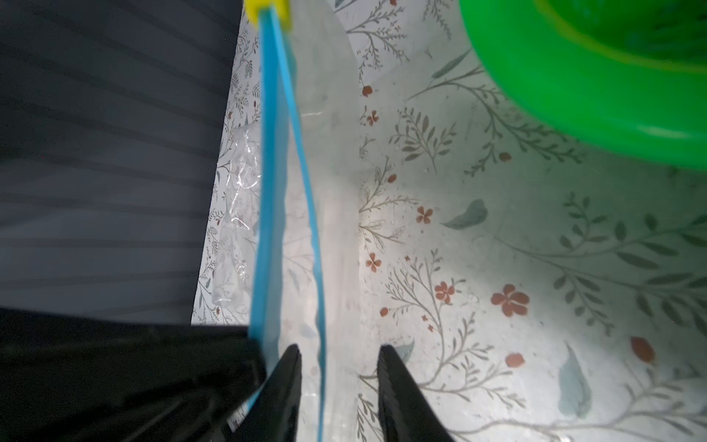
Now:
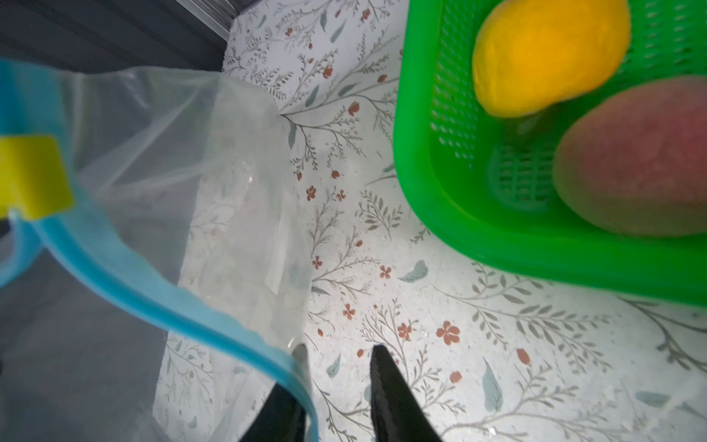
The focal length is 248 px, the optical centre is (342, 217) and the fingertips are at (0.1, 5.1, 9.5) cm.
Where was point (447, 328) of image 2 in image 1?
[510, 293]
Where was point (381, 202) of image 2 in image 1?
[426, 121]
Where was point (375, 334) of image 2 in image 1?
[404, 291]
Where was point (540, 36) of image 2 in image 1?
out of view
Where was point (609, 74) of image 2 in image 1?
out of view
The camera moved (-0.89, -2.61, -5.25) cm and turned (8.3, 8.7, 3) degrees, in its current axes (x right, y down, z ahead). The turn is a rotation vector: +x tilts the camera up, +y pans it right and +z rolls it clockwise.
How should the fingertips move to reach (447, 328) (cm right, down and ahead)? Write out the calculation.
Match in image 1: (510, 293)
Lens distortion: small
With the camera's turn undone = (510, 293) rotated by (-8.3, -8.7, -3) degrees = (471, 318)
Shift in x = 471 - 447 = 24 px
Pixels from centre = 471 - 342 = 129 px
Depth = (focal length * move right - pixels from centre * move ahead) / shift = (248 * (-0.89) - 129 * (-5.25)) / 24 = (-220.72 - (-677.25)) / 24 = 456.53 / 24 = 19.0 cm
Right of the camera: about 8.1 cm
Down from the camera: about 7.9 cm
From the fingertips = (right, down, depth) - fingertips = (8.1, 7.9, 19.0) - (0.1, 5.1, 9.5) = (8.0, 2.8, 9.5) cm
Is that point where the fingertips would close? no
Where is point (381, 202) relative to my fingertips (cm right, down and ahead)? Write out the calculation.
Match in image 1: (426, 121)
Lens distortion: small, but non-square pixels can throw off triangulation
Depth by eye: about 24.8 cm
Right of the camera = (x - centre x) * depth / focal length = (381 - 342) * 24.8 / 248 = 3.9 cm
Down from the camera = (y - centre y) * depth / focal length = (202 - 217) * 24.8 / 248 = -1.5 cm
From the fingertips = (right, down, depth) - fingertips = (3.9, -1.5, 24.8) - (0.1, 5.1, 9.5) = (3.8, -6.6, 15.3) cm
Is that point where the fingertips would close? no
